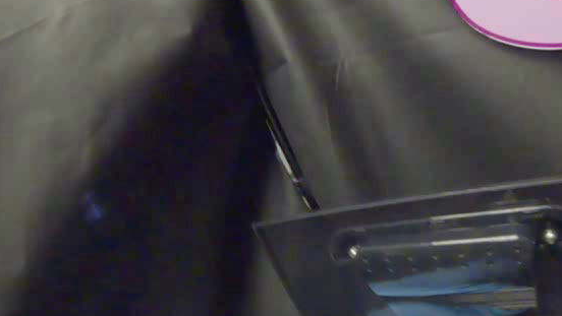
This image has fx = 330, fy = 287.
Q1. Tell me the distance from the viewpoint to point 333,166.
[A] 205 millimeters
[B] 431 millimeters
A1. [B] 431 millimeters

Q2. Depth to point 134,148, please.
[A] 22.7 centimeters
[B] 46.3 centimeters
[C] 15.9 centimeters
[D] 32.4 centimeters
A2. [D] 32.4 centimeters

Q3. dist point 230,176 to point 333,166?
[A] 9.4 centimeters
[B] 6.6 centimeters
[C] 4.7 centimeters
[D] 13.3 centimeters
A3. [D] 13.3 centimeters

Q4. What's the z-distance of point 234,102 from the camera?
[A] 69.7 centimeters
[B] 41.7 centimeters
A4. [B] 41.7 centimeters

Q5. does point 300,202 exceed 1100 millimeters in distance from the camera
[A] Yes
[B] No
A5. [B] No

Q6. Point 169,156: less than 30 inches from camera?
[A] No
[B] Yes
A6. [B] Yes

